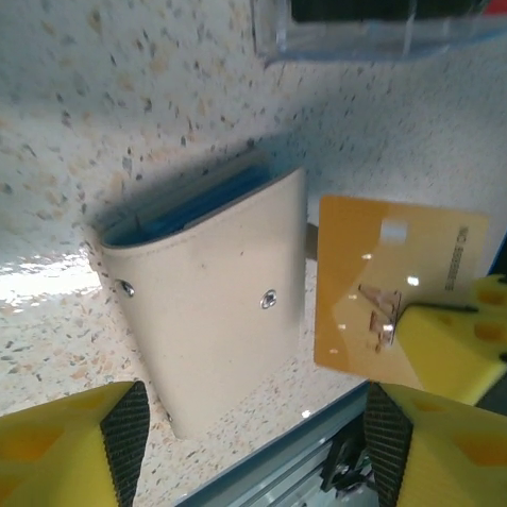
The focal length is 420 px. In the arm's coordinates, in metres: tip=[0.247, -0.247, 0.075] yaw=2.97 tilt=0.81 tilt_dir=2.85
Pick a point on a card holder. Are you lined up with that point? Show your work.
Card holder: at (212, 289)
Spot straight below the gripper: (124, 295)
Error right in the image ≈ 0.028 m
Error up in the image ≈ -0.009 m
Image right, in the arm's axes = (cos(yaw), sin(yaw)) = (cos(2.97), sin(2.97)) = (-0.985, 0.171)
Image up, in the arm's axes = (-sin(yaw), cos(yaw)) = (-0.171, -0.985)
Move = error right * image right + error up * image up = 0.028 * (-0.985, 0.171) + (-0.009) * (-0.171, -0.985) = (-0.026, 0.014) m
Target = tip + move = (0.247, -0.247) + (-0.026, 0.014) = (0.221, -0.233) m
Length of the move = sqrt((-0.026)^2 + 0.014^2) = 0.030 m
Lined up (within 0.02 m)? 0.030 >= 0.02, so no
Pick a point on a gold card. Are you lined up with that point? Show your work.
Gold card: at (389, 256)
Spot straight below the gripper: (124, 295)
Error right in the image ≈ 0.078 m
Error up in the image ≈ -0.001 m
Image right, in the arm's axes = (cos(yaw), sin(yaw)) = (cos(2.97), sin(2.97)) = (-0.985, 0.171)
Image up, in the arm's axes = (-sin(yaw), cos(yaw)) = (-0.171, -0.985)
Move = error right * image right + error up * image up = 0.078 * (-0.985, 0.171) + (-0.001) * (-0.171, -0.985) = (-0.077, 0.014) m
Target = tip + move = (0.247, -0.247) + (-0.077, 0.014) = (0.170, -0.233) m
Length of the move = sqrt((-0.077)^2 + 0.014^2) = 0.078 m
Lined up (within 0.02 m)? 0.078 >= 0.02, so no
